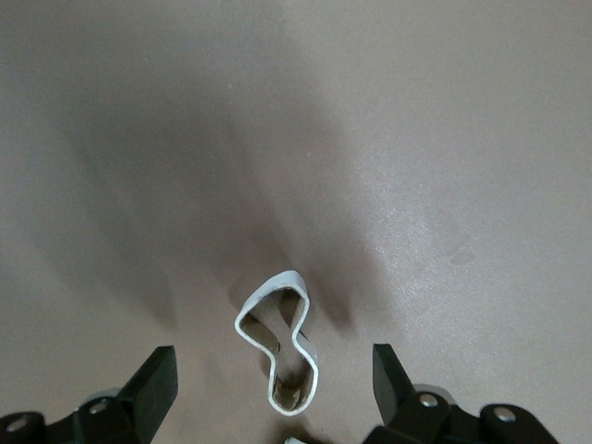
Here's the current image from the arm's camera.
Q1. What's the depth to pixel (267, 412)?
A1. The depth is 18.4 centimetres.

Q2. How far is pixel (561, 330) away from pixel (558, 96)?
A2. Looks like 11.1 centimetres.

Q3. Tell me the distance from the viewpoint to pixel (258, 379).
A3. It's roughly 18.2 centimetres from the lens.

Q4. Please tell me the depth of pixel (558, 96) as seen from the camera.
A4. It's roughly 15.8 centimetres from the lens.

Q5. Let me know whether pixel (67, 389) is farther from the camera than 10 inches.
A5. no

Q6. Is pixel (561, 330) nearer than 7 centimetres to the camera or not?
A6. no

